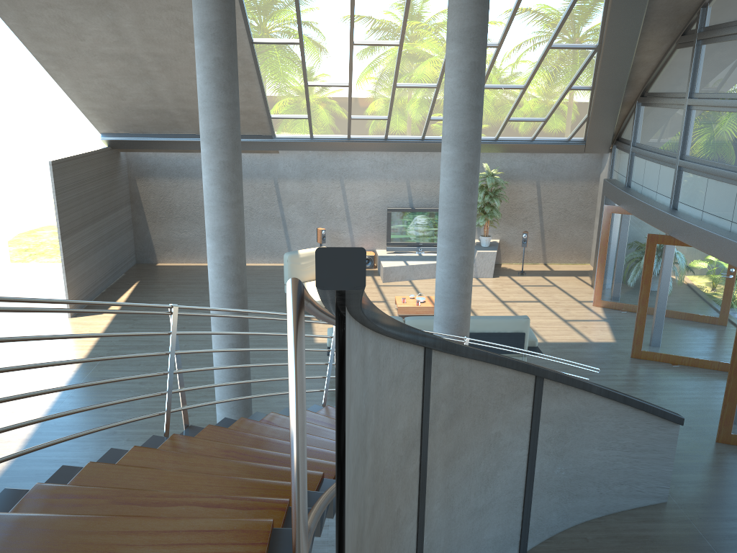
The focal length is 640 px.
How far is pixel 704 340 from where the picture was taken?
9514 millimetres

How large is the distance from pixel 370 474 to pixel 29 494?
4.36 feet

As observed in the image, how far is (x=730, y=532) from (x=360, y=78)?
27.2ft

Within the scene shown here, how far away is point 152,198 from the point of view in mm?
14522

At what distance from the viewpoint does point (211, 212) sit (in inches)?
242

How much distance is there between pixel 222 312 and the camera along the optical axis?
21.1 ft

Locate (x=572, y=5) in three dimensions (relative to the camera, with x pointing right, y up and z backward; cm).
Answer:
(283, 376, -886)

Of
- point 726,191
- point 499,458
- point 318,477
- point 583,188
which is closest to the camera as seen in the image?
point 318,477

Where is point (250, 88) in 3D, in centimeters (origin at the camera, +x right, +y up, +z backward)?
(-206, 330, -1119)

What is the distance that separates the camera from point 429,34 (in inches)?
376

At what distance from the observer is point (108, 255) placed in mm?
13154

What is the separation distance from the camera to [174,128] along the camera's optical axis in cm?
1274

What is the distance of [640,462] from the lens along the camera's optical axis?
618 centimetres

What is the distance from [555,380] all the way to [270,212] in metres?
10.4

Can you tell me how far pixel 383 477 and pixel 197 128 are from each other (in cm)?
1098

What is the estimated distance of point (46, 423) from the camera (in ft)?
25.6

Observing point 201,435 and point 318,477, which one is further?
point 201,435

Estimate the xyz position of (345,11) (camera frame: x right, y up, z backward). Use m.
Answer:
(-0.32, 3.74, -9.02)

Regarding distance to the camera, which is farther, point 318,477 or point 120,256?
point 120,256

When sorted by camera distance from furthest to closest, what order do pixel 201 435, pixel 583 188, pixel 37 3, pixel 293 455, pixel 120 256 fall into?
pixel 583 188, pixel 120 256, pixel 37 3, pixel 201 435, pixel 293 455

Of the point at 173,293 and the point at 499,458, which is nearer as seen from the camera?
the point at 499,458

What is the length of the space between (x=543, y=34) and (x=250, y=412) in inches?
274

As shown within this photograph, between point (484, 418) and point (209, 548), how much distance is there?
312 centimetres
